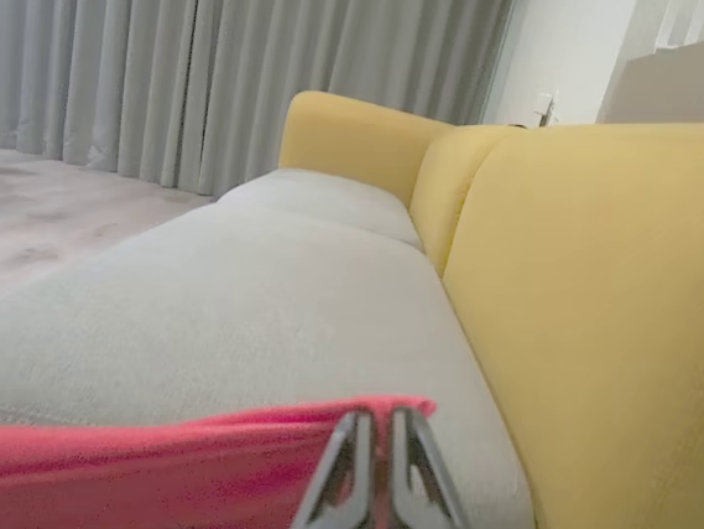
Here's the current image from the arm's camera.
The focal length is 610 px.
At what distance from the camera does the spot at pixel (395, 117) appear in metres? about 2.67 meters
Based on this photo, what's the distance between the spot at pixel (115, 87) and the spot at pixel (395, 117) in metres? about 1.70 meters
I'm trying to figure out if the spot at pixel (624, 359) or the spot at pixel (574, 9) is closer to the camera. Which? the spot at pixel (624, 359)
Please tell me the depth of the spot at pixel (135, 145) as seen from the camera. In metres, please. about 3.57 meters
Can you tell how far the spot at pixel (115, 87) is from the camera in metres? about 3.52 meters
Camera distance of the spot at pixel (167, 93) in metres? about 3.52 meters
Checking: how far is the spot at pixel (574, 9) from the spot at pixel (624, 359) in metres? about 1.91 meters
